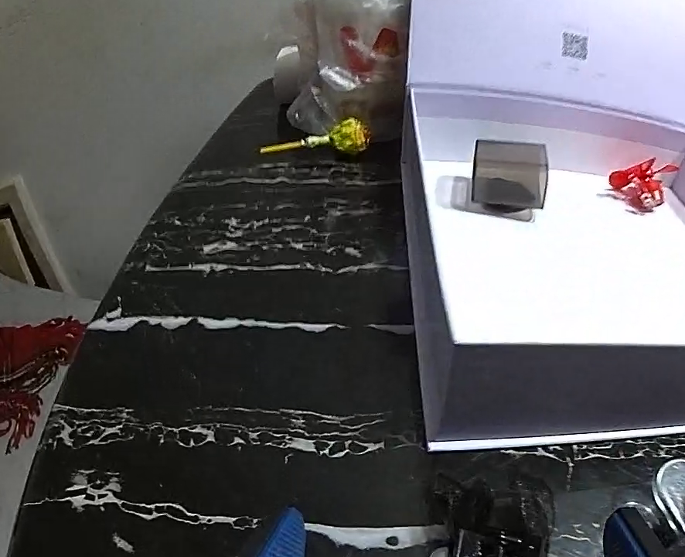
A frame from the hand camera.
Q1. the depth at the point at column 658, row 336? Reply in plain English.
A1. That's 19.8 centimetres.

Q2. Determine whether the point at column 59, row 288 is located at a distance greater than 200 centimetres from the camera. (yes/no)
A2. no

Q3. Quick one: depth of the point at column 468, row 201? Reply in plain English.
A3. Looks like 28.5 centimetres.

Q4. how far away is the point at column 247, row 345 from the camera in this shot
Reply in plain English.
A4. Close to 21.2 centimetres.

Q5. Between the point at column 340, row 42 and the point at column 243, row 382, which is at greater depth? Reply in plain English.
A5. The point at column 340, row 42, by depth.

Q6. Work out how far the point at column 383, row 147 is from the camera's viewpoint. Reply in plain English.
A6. Around 35.5 centimetres.

